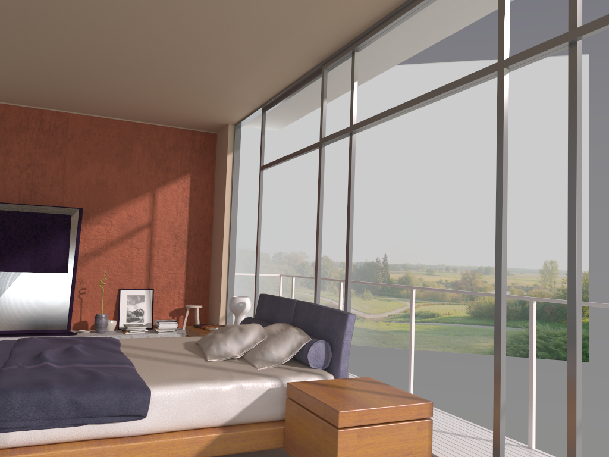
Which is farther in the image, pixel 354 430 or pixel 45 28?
pixel 45 28

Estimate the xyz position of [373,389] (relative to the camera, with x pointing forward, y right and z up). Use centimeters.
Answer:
(297, 39, -91)

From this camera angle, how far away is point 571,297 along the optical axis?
8.16 feet

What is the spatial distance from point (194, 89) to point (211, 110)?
806 mm

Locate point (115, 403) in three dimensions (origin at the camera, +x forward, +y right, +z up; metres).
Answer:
(2.72, -0.97, -0.90)

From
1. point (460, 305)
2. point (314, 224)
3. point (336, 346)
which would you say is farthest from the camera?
point (314, 224)

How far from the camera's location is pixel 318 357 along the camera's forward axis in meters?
3.47

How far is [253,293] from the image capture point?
24900mm

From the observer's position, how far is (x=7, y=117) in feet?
22.0

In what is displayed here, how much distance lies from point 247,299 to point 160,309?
9.01 feet

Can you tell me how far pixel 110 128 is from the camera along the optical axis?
7.24m

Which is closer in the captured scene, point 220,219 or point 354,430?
point 354,430

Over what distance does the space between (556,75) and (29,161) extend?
21724mm

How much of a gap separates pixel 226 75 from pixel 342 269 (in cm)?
1898

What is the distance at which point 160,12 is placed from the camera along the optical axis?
4086 millimetres

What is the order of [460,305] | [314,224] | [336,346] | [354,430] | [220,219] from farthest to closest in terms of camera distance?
1. [314,224]
2. [460,305]
3. [220,219]
4. [336,346]
5. [354,430]

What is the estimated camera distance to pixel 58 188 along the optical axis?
6.94 m

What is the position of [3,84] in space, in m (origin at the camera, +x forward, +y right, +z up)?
(6.00, -3.43, 1.63)

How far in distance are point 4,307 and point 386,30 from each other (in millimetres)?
5288

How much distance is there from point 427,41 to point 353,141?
1.05m

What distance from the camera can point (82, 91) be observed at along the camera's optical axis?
6.14 m

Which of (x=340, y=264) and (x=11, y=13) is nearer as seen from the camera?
(x=11, y=13)

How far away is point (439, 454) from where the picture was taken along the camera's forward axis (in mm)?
3354
